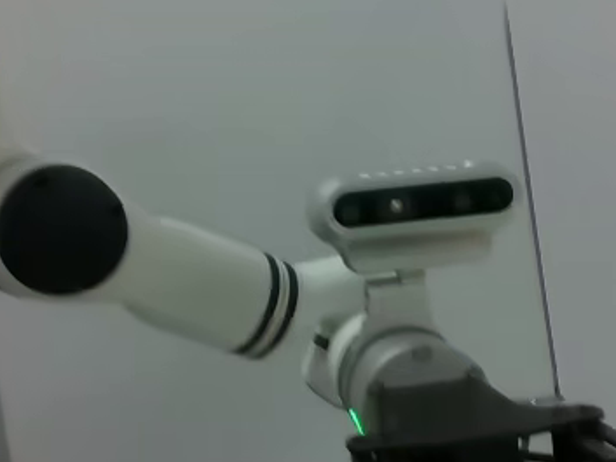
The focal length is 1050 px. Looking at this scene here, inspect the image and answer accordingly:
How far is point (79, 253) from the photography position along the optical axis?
1.498 feet

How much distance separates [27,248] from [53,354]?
31.6 cm

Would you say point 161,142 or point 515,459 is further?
point 161,142

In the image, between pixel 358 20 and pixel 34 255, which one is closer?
pixel 34 255

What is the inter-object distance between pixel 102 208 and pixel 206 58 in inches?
11.87

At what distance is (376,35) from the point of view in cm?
73.1

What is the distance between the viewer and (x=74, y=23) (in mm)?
748

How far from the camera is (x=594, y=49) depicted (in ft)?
2.362

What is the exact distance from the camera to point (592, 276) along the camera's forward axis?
0.719 metres

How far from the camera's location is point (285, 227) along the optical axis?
2.408ft

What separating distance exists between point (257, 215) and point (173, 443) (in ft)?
0.563

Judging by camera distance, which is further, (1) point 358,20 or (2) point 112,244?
(1) point 358,20

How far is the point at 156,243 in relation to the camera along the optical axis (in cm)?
48.7

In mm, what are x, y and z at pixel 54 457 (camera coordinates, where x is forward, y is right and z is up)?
(747, -178, -160)

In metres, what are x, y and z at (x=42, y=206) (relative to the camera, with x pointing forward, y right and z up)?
(0.450, -0.111, 0.010)

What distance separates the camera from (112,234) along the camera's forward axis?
0.462 m

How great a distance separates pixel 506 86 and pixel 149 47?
0.247 m

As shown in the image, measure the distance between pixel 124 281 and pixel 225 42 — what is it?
0.303 m

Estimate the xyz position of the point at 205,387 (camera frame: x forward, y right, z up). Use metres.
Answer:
(0.739, -0.072, -0.110)

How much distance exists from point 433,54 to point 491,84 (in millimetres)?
44

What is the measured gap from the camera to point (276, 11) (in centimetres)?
73.7
